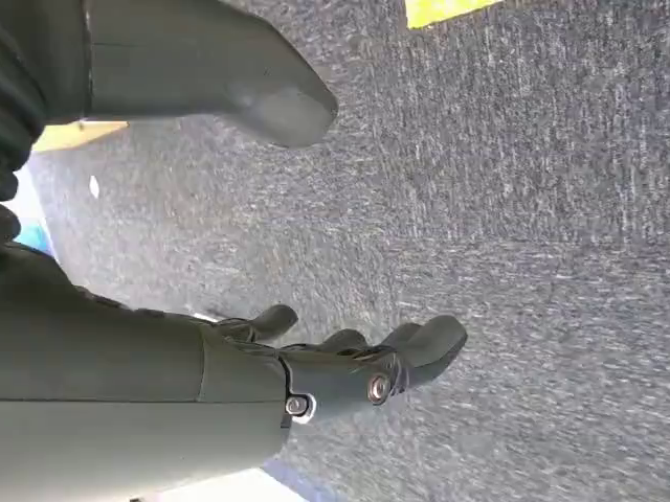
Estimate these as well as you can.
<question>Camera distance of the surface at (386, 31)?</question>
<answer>74.8 centimeters.</answer>
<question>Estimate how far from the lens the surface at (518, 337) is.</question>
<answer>74.3 centimeters from the camera.</answer>
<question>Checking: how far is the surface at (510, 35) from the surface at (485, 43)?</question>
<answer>My estimate is 3.8 centimeters.</answer>
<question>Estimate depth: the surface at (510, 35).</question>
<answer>That's 61.2 centimeters.</answer>
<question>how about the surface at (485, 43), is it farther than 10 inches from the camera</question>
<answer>Yep.</answer>
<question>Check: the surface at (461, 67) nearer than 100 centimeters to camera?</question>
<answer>Yep.</answer>
